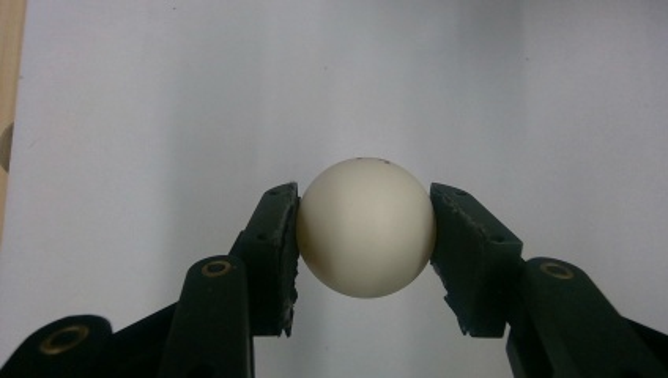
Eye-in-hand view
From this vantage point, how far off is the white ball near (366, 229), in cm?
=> 7.6
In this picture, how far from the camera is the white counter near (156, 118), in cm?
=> 25.2
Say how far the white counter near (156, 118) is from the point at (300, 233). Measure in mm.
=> 217
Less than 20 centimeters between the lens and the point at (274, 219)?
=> yes
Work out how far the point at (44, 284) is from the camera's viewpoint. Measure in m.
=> 0.247
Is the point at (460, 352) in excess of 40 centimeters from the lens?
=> no
